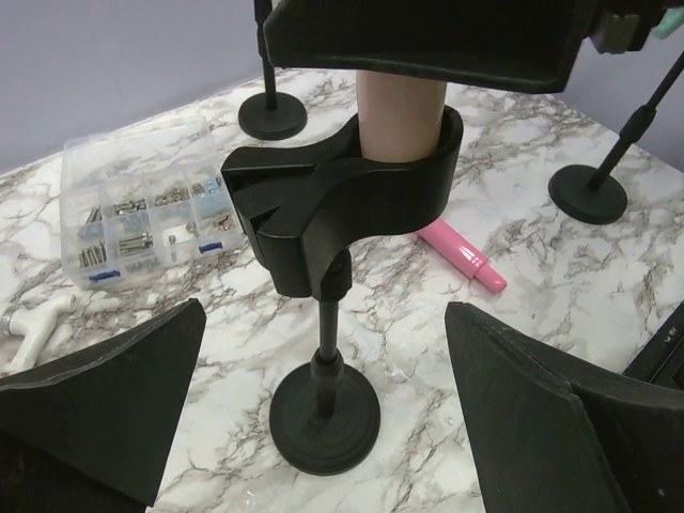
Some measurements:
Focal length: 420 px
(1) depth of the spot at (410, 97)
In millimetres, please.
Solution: About 141 mm
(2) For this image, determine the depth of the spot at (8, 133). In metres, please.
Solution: About 0.557 m
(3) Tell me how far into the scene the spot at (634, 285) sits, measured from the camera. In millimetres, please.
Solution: About 533 mm
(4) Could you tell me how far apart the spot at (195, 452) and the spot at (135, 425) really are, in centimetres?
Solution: About 33.4 cm
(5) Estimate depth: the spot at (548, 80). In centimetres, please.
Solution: About 10.3 cm
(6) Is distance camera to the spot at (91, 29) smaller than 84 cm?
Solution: Yes
